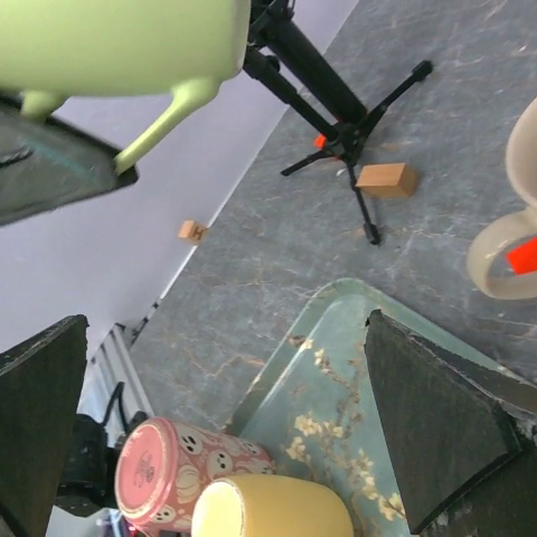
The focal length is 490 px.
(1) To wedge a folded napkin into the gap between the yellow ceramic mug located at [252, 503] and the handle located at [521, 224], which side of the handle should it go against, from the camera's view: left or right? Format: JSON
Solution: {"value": "left"}
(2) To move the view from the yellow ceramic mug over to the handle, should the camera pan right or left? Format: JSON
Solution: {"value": "right"}
